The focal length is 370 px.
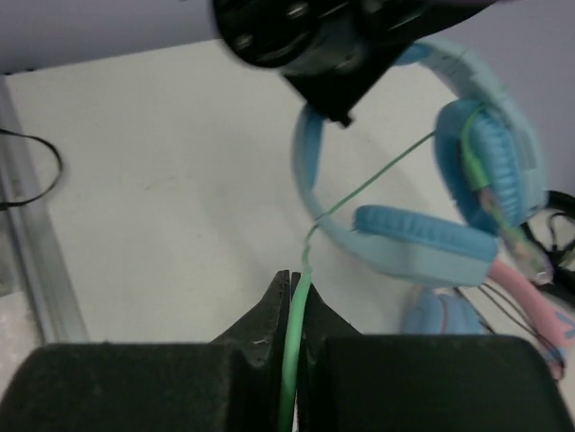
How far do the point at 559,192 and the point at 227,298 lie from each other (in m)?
0.522

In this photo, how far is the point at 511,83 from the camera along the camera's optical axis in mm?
604

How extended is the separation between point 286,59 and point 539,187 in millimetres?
216

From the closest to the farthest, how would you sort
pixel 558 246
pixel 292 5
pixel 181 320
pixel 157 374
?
pixel 157 374, pixel 292 5, pixel 181 320, pixel 558 246

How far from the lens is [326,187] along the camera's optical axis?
0.528m

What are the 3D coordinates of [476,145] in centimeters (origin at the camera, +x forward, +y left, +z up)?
(27.6, -14.2, 5.3)

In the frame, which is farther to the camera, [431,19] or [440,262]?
[440,262]

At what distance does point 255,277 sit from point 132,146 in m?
0.248

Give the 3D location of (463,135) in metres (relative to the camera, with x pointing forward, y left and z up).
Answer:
(0.286, -0.137, 0.062)

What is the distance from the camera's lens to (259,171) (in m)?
0.521

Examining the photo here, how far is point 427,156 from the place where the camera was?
59.6cm

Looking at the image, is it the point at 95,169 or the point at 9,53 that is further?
the point at 9,53

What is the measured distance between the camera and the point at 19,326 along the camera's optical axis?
365mm

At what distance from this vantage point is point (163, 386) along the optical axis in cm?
3.1

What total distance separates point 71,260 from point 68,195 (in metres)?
0.087

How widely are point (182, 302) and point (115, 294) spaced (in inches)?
2.83

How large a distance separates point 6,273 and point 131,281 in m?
0.123

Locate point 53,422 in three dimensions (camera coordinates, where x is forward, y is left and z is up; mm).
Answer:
(30, 19, -17)

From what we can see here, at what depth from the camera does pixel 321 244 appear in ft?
1.571

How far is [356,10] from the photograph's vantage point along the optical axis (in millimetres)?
153

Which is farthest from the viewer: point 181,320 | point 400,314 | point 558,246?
point 558,246

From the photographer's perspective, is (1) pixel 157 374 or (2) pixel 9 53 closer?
(1) pixel 157 374

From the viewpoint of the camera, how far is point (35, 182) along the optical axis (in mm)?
452
